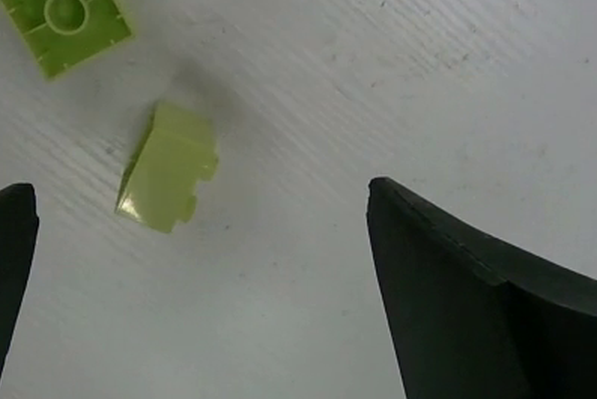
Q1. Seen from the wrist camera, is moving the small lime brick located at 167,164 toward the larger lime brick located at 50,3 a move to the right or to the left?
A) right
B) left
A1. B)

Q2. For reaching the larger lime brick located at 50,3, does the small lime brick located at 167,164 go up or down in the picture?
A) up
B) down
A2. A)

